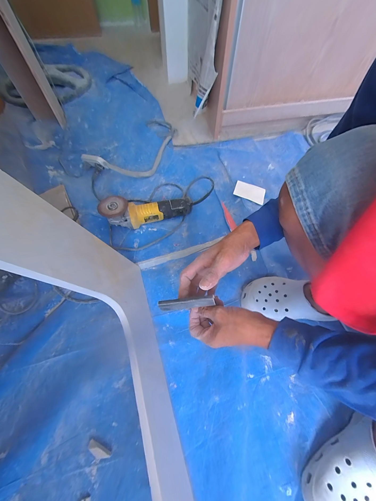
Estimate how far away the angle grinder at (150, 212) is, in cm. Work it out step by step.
Opposite edges: (97, 209), (190, 212)
True span ~ 30.1 cm
Span in the image = sqrt((190 - 97)**2 + (212 - 209)**2) = 93 px
Focal length ~ 200 px
Distance from the camera = focal length * true span / span in the image = 200 * 30.1 / 93 = 64.7 cm
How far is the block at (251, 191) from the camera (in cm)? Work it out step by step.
Opposite edges: (234, 187), (264, 198)
True span ~ 11.8 cm
Span in the image = sqrt((264 - 234)**2 + (198 - 187)**2) = 32 px
Distance from the camera = focal length * true span / span in the image = 200 * 11.8 / 32 = 73.8 cm
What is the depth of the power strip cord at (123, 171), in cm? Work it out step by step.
Opposite edges: (81, 159), (172, 138)
True span ~ 38.9 cm
Span in the image = sqrt((172 - 81)**2 + (159 - 138)**2) = 93 px
Distance from the camera = focal length * true span / span in the image = 200 * 38.9 / 93 = 83.7 cm
